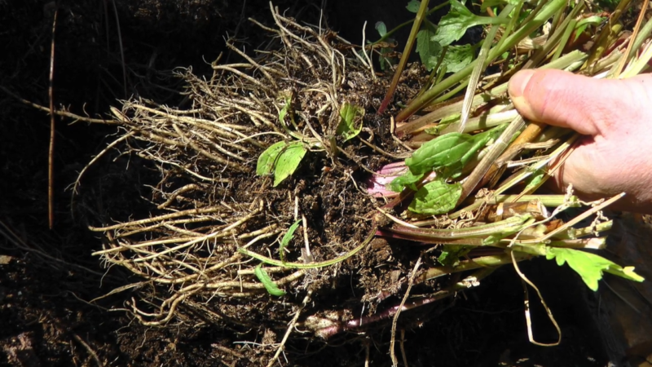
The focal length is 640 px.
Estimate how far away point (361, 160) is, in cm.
37.0
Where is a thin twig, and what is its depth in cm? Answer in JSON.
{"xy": [52, 133], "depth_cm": 38.1}
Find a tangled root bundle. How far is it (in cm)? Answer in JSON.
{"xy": [247, 200], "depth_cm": 38.0}
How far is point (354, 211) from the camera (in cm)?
36.4
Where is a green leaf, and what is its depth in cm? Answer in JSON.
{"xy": [590, 265], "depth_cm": 28.7}
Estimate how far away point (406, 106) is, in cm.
39.2
